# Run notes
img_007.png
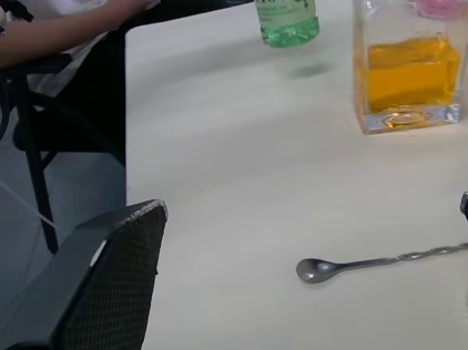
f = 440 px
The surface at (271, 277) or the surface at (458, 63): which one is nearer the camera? The surface at (271, 277) is nearer.
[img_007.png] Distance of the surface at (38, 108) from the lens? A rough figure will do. Somewhere near 1049 millimetres.
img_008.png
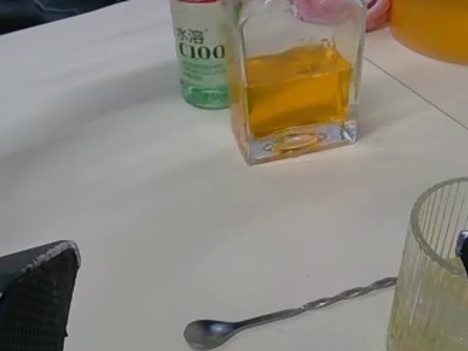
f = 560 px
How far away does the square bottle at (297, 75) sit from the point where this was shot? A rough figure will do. Roughly 398 millimetres.
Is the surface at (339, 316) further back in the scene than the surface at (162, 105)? no
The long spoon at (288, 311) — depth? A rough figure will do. 320 millimetres, roughly.
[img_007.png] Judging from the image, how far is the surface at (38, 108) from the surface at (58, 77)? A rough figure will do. Best guess: 115 millimetres.
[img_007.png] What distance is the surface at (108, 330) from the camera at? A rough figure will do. It's roughly 71 millimetres from the lens.
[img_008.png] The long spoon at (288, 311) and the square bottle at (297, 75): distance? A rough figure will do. The distance is about 167 millimetres.
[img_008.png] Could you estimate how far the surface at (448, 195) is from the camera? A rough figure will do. Somewhere near 265 millimetres.
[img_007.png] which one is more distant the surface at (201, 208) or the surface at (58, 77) Farther: the surface at (58, 77)
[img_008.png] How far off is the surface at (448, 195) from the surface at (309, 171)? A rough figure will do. Close to 163 millimetres.
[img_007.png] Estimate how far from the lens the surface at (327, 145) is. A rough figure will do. About 389 millimetres.
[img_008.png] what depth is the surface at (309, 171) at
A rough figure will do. 422 millimetres.
